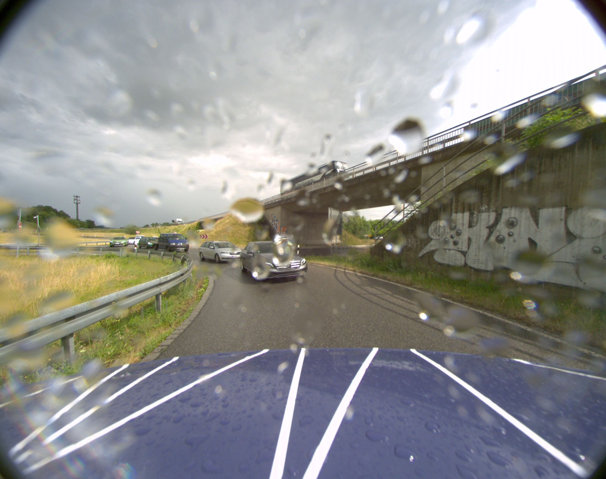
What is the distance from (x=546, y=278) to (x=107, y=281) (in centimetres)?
1460

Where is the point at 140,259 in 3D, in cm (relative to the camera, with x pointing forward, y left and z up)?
(1600, 1231, -133)

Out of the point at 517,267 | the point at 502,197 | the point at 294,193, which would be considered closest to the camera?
the point at 517,267

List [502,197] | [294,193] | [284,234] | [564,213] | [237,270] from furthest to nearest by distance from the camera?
[284,234] → [294,193] → [237,270] → [502,197] → [564,213]

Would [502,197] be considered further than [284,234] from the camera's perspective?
No

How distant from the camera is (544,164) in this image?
16.6ft

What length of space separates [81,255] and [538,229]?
2806cm

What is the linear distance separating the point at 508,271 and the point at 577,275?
1.33 metres

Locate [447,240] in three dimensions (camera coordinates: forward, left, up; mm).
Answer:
(7618, -5115, 55)

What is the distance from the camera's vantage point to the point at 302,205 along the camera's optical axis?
2803cm

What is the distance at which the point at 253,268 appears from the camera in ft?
26.8

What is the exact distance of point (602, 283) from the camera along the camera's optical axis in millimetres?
4145

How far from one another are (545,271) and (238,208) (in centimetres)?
4272

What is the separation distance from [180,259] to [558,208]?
1420 cm

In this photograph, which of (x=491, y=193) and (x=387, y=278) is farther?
(x=387, y=278)

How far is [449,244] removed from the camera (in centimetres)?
749

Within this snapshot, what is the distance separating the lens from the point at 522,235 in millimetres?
5475

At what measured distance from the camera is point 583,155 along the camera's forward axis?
14.6 feet

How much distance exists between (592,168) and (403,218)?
5.63 meters

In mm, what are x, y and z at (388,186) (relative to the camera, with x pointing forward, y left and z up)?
(16720, -6659, 4358)

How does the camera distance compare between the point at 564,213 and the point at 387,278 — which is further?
the point at 387,278

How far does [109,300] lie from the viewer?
6421 millimetres

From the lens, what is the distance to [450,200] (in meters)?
7.52
